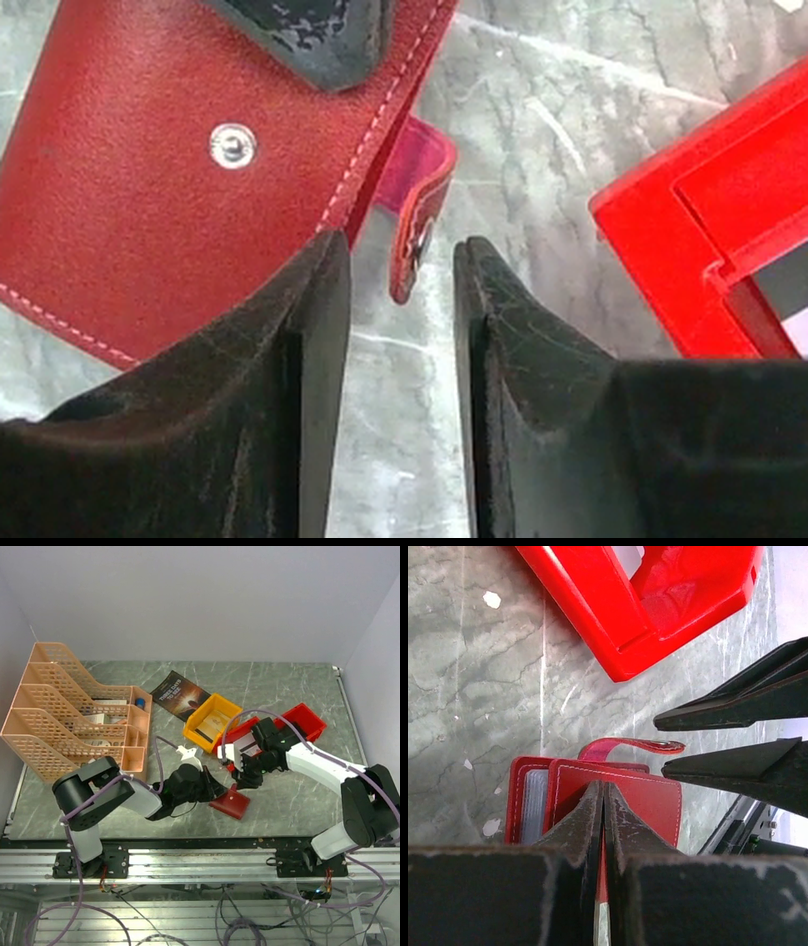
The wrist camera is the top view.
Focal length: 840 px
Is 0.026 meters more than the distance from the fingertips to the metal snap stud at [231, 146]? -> no
